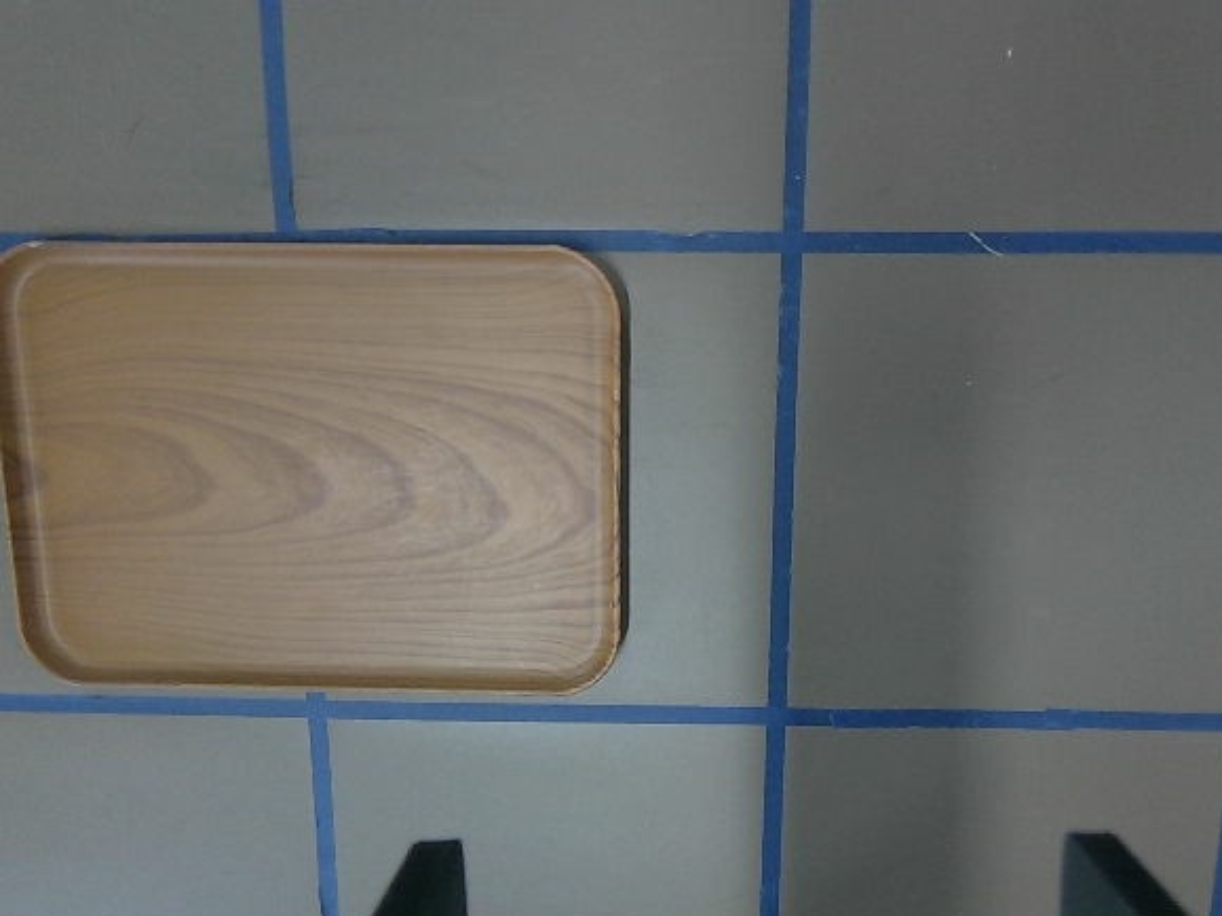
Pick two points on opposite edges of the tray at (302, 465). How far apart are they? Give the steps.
True size ≈ 22.2 cm
Opposite edges: (308, 685), (312, 246)
Apparent size = √((312 - 308)² + (685 - 246)²) = 439 px
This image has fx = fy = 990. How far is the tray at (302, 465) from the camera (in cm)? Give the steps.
Distance from the camera = focal length × true size / apparent size = 990 × 22.2 / 439 = 50.1 cm
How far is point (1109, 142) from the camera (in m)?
0.452
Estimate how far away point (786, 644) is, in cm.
50.4
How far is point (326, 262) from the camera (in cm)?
47.0
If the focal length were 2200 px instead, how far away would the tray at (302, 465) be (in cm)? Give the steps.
Distance from the camera = focal length × true size / apparent size = 2200 × 22.2 / 439 = 111.3 cm
